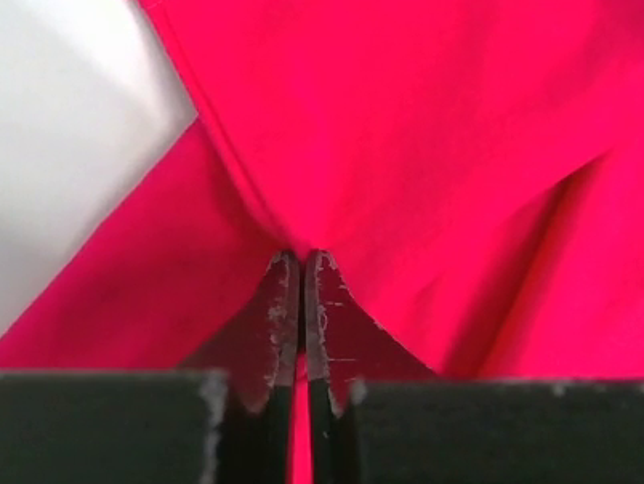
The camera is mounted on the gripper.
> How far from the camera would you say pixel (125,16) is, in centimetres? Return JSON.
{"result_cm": 13.1}
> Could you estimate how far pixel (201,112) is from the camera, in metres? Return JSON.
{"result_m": 0.141}
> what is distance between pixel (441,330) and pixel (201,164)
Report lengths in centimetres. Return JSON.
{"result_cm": 8.1}
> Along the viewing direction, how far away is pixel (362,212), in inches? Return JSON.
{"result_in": 6.2}
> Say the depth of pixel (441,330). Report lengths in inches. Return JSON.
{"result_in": 6.9}
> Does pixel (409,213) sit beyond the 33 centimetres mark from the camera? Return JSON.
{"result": false}
